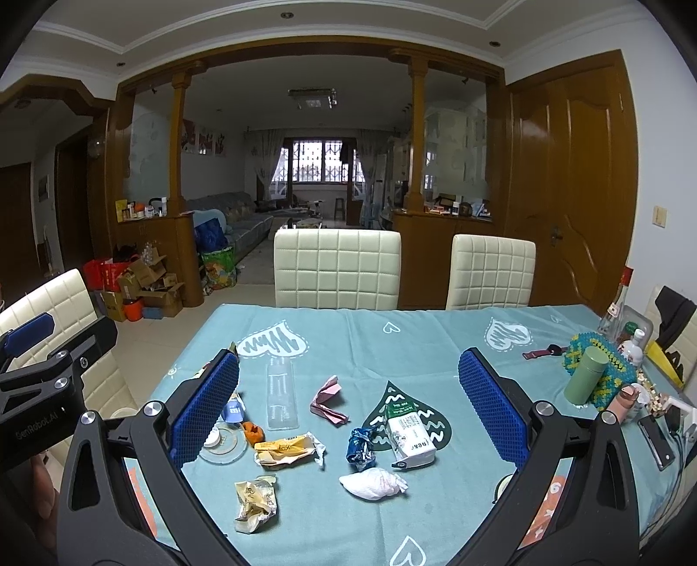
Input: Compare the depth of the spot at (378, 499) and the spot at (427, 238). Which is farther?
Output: The spot at (427, 238)
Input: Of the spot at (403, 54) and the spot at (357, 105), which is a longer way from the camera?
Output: The spot at (357, 105)
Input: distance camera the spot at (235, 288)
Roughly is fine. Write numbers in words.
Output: Two hundred sixty-seven centimetres
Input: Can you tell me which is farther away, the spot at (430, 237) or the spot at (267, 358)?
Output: The spot at (430, 237)
